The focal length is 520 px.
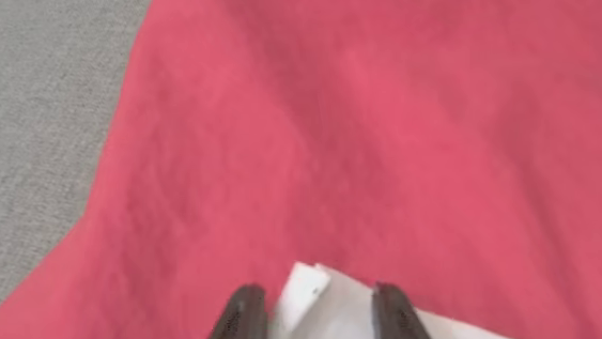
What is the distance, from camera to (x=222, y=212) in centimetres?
13.0

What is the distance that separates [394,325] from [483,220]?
44 mm

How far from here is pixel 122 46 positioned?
202mm

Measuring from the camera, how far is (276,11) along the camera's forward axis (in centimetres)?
16.1

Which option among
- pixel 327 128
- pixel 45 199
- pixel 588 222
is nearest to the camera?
pixel 588 222

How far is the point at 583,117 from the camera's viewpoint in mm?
141

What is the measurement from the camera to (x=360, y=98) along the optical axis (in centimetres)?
14.9

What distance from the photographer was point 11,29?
22.9cm

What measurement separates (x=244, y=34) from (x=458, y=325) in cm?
9.7

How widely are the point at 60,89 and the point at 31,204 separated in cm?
4.9

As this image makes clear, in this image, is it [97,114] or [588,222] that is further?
[97,114]

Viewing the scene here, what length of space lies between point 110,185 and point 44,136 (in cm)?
6.5

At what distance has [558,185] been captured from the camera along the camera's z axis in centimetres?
12.9

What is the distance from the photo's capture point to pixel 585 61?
0.15 meters

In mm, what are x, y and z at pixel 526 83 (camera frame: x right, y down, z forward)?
(63, -24, 149)

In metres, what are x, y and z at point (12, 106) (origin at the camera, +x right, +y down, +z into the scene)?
(-0.105, -0.023, 0.198)

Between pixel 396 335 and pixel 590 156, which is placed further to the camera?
pixel 590 156

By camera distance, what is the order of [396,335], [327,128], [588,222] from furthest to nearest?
[327,128], [588,222], [396,335]

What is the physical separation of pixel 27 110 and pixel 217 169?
0.10 metres

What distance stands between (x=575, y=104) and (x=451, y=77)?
3.4 cm

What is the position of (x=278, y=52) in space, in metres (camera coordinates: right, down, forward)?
(-0.006, -0.032, 0.154)

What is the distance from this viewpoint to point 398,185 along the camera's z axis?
135mm
